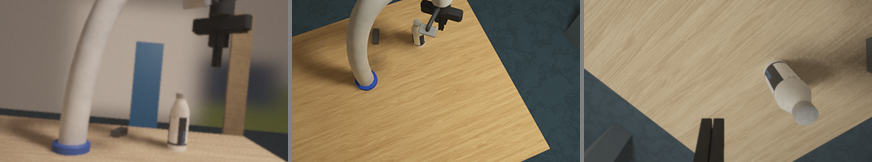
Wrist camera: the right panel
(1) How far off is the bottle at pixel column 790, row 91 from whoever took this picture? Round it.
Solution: Along the camera's viewing axis, the bottle at pixel column 790, row 91 is 25 cm out.
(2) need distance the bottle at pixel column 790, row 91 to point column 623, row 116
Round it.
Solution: The Euclidean distance from the bottle at pixel column 790, row 91 to point column 623, row 116 measures 134 cm.
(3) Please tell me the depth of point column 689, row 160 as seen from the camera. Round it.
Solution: As far as I can tell, point column 689, row 160 is 147 cm from the camera.
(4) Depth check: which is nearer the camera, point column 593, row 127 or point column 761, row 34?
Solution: Looking at point column 593, row 127 and point column 761, row 34, the camera sits closer to point column 761, row 34.
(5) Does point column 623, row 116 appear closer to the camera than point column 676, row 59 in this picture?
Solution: nope
